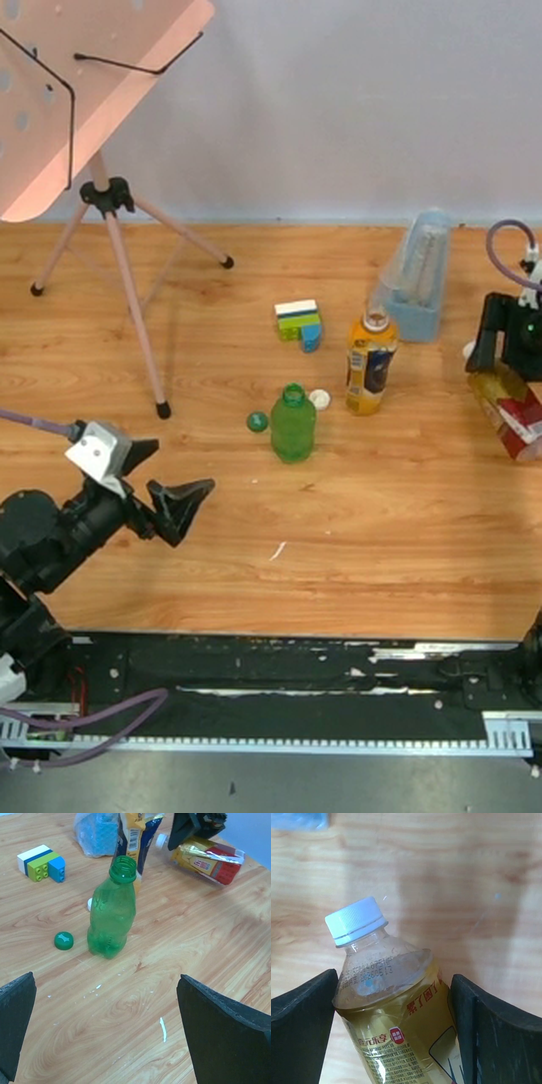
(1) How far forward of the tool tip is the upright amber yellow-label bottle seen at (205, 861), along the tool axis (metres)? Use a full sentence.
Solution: The forward offset of the upright amber yellow-label bottle seen at (205, 861) from the gripper's fingertips along the tool axis is 0.372 m.
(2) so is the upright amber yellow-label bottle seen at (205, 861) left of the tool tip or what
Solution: no
